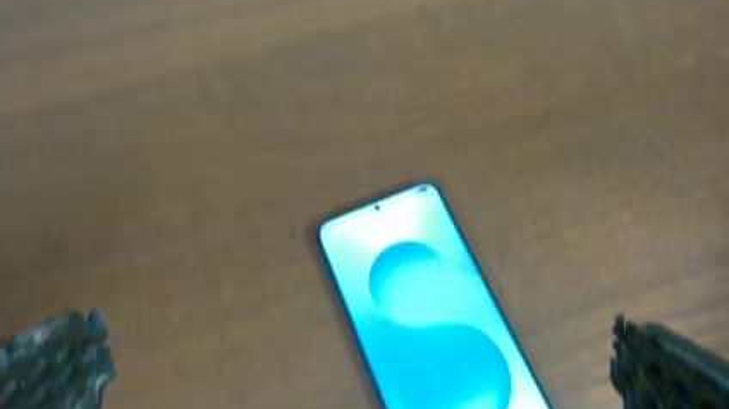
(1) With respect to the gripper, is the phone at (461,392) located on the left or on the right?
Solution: right
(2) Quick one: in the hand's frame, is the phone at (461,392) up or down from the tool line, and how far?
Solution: down: 6.1 inches
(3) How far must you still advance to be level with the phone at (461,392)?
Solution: 4.8 inches
